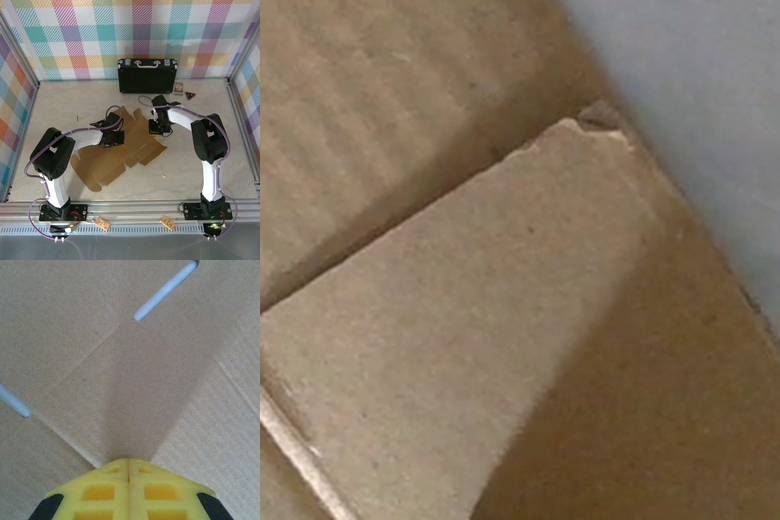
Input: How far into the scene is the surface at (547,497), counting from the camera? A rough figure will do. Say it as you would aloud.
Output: nine centimetres
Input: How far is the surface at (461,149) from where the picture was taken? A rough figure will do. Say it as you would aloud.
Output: eight centimetres
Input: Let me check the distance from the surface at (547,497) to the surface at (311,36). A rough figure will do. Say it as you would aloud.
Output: five centimetres
